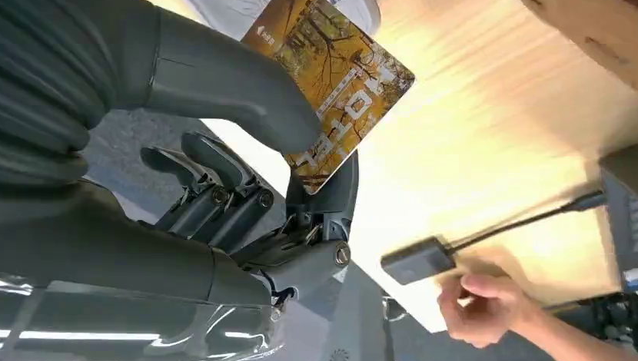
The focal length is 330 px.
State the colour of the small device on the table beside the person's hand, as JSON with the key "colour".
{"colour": "black"}
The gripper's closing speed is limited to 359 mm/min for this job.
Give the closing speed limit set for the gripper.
359 mm/min
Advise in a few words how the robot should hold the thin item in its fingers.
Pinch it gently without bending it.
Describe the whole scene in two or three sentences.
A dark robotic hand with jointed fingers holds a printed card above a light wooden table. A small dark device with a cable lies on the table, and a person's hand rests close to it. Part of a cardboard-coloured object and some dark equipment can be seen at the right side.
Which of the two, the black box @ (417, 259) or the surface at (583, 163), is further from the camera?
The black box @ (417, 259).
